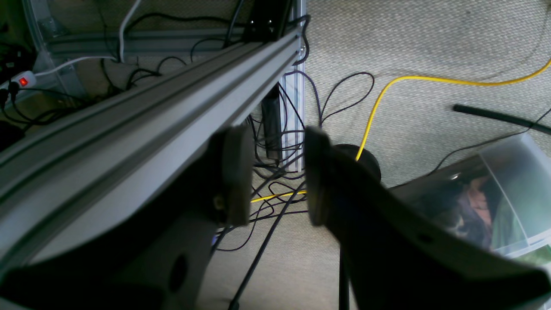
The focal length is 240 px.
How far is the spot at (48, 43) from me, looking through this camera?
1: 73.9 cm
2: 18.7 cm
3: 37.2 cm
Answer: 1
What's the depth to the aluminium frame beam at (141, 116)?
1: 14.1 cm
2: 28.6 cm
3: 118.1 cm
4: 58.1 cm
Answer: 1
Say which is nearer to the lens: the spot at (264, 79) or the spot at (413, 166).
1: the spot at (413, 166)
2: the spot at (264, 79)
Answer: 2
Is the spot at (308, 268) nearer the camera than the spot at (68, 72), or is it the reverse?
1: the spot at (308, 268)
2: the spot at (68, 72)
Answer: 2
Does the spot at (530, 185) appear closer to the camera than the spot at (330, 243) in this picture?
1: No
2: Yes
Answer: 2
